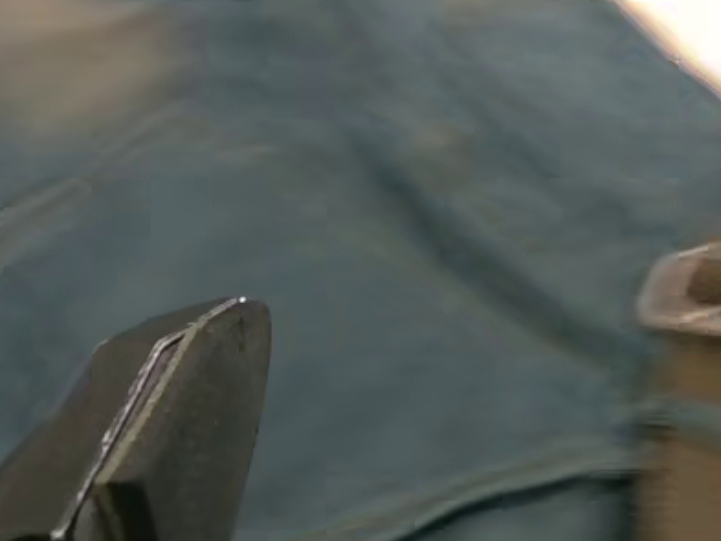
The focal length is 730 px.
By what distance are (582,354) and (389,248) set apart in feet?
0.251

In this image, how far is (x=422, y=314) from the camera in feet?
0.784

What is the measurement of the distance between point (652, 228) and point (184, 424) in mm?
276

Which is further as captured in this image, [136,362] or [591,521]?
[591,521]

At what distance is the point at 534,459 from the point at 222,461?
0.454 ft

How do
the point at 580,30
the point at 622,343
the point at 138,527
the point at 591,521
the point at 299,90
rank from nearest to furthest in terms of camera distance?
1. the point at 138,527
2. the point at 591,521
3. the point at 622,343
4. the point at 299,90
5. the point at 580,30

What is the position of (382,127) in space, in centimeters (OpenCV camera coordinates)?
(1.0, -5.9, 30.5)

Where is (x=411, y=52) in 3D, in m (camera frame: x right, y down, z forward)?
(0.026, -0.105, 0.355)

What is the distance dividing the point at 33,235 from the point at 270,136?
0.097 m

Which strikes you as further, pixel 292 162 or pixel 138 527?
pixel 292 162

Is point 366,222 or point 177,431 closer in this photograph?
point 177,431

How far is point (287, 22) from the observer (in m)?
0.338

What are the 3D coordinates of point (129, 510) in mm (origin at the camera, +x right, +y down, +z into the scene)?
(-20, 21, 63)

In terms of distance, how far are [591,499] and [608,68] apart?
29.1cm

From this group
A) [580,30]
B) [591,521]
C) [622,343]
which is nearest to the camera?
[591,521]

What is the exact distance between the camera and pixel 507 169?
0.308 meters

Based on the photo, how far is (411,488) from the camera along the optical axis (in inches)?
7.14

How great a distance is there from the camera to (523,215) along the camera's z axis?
289 mm

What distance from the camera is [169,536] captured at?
6.7 centimetres

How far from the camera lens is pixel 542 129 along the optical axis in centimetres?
34.2

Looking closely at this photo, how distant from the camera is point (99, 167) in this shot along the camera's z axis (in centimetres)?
24.4

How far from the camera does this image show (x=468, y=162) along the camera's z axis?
30.4 cm

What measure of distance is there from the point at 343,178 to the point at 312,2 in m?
0.122
